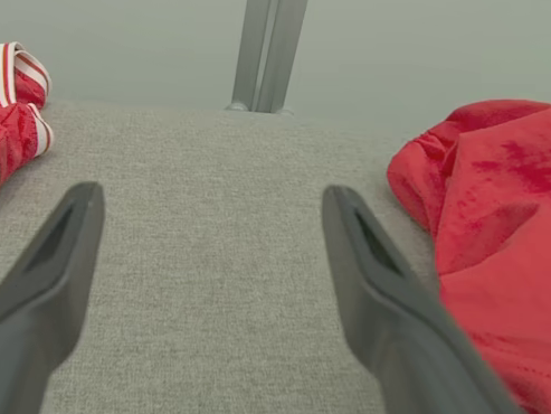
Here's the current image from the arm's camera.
The surface at (32,350) appears at a camera distance of 7.1 cm.
Between the surface at (144,261) and the surface at (158,156), the greater distance from the camera belongs to the surface at (158,156).
From the viewpoint, the surface at (353,111) is farther than the surface at (160,151) by approximately 45.1 cm.
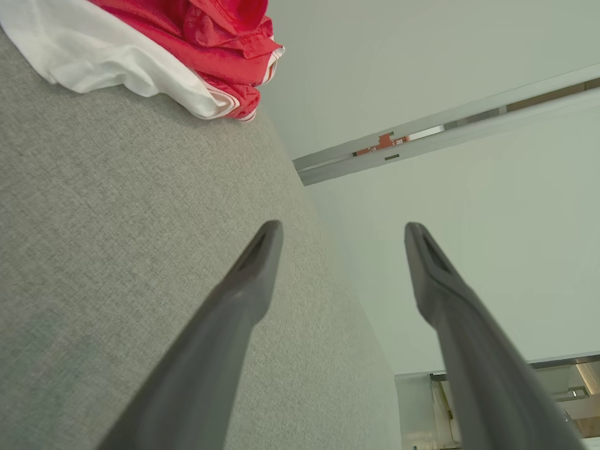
The surface at (579,62) appears at a camera distance of 52.2 cm.
Between the surface at (578,145) and the surface at (363,259), the greater distance from the camera belongs to the surface at (363,259).
From the viewpoint, the surface at (431,150) is farther than the surface at (190,69) by approximately 45.9 cm.
